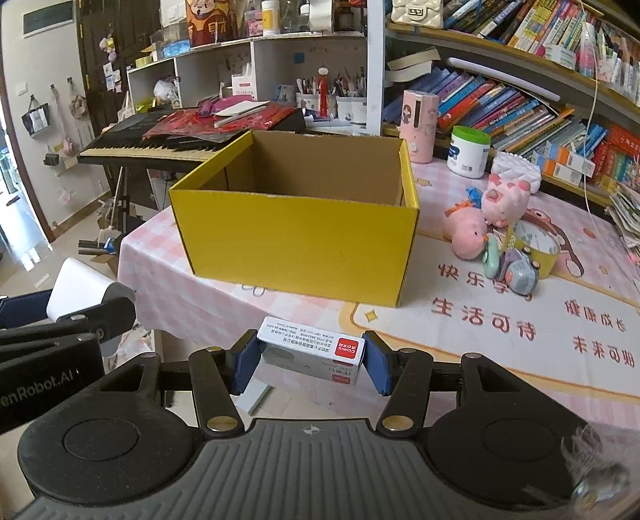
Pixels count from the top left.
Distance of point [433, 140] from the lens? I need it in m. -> 0.594
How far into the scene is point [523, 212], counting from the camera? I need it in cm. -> 40.1
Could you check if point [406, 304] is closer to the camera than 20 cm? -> no
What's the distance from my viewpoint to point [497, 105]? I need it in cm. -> 56.3
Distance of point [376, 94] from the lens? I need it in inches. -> 24.9
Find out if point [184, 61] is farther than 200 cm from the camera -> no
